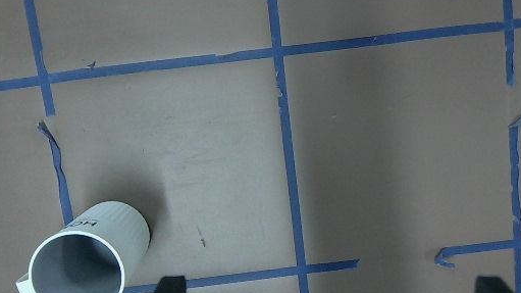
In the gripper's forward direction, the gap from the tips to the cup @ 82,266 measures 30.4 centimetres.
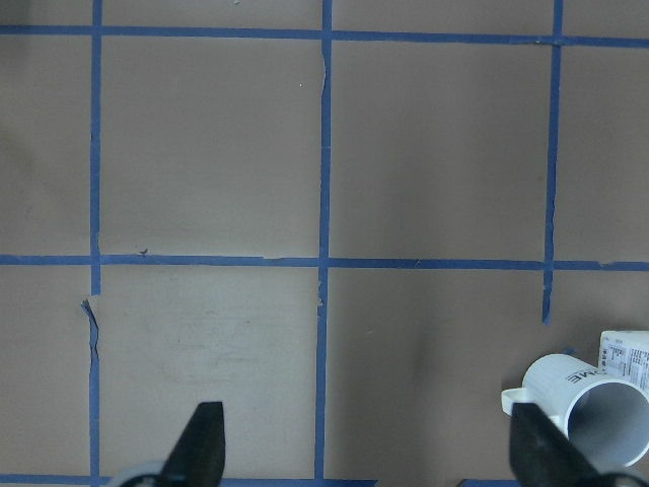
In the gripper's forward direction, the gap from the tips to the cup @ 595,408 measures 30.5 centimetres.
